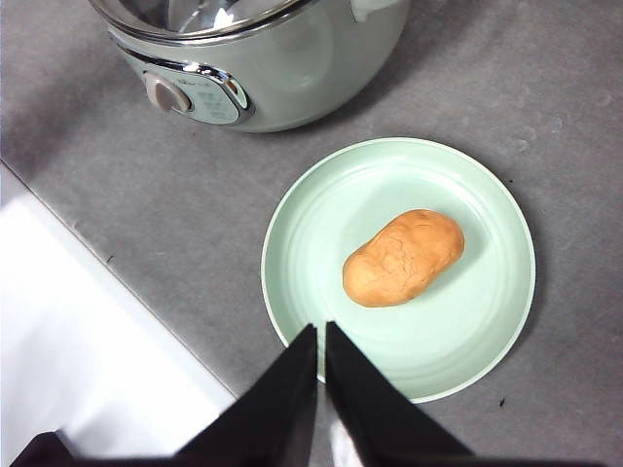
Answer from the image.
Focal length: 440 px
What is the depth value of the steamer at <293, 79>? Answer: 320mm
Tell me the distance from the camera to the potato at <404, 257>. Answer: 295mm
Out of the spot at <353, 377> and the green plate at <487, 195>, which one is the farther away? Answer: The green plate at <487, 195>
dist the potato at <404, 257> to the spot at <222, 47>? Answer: 181mm
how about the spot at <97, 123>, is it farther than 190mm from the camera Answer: Yes
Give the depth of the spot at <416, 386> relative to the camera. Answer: 310mm
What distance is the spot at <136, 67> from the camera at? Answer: 339mm
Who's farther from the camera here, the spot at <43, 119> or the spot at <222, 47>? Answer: The spot at <43, 119>
